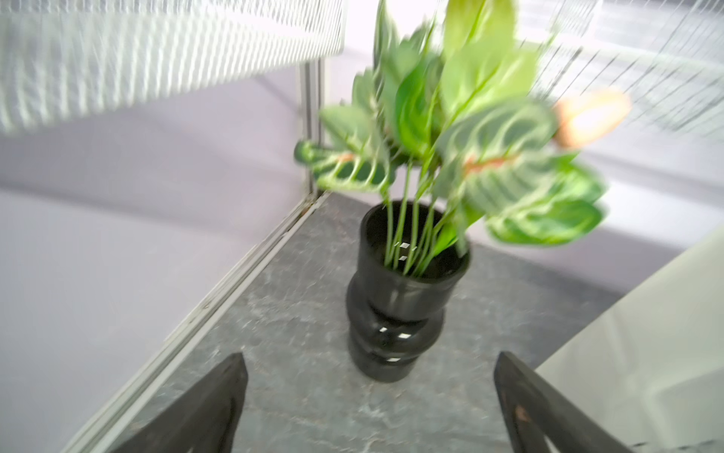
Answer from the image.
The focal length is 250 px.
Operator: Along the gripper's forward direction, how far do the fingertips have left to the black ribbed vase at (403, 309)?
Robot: about 96mm
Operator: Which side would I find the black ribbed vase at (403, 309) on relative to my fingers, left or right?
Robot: right
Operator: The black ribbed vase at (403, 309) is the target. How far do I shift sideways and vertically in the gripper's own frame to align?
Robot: 32mm right / 67mm down
